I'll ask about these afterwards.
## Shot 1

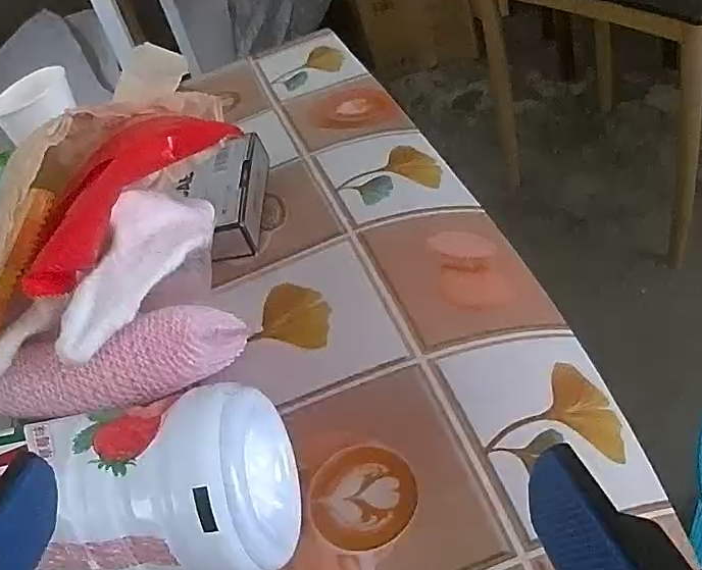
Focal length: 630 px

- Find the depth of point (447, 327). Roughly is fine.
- 28 centimetres
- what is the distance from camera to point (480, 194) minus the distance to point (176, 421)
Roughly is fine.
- 95 centimetres
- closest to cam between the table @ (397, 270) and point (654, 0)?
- the table @ (397, 270)
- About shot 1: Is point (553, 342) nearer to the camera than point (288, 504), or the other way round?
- point (288, 504)
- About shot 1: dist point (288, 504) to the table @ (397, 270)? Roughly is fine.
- 14 centimetres
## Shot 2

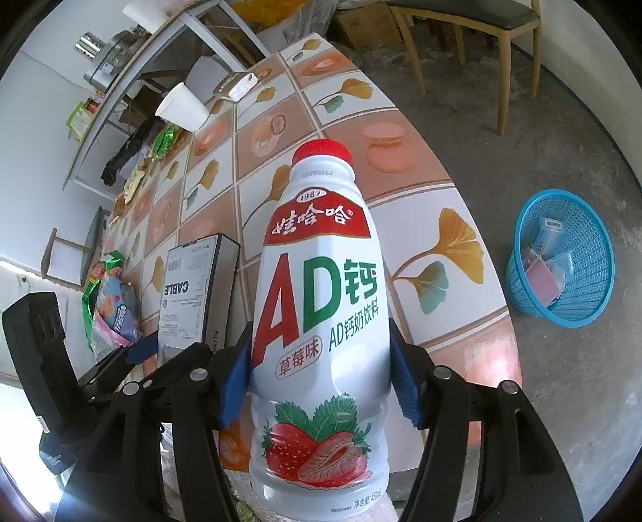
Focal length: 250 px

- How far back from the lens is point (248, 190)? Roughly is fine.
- 22 centimetres
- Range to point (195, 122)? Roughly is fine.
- 34 centimetres
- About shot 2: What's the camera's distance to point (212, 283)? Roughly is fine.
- 17 centimetres
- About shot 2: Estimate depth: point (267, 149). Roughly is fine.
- 23 centimetres
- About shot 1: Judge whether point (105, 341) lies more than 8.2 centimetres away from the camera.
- yes
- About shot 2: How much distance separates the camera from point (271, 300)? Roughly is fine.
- 10 centimetres
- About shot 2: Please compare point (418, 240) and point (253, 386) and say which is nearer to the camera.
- point (253, 386)
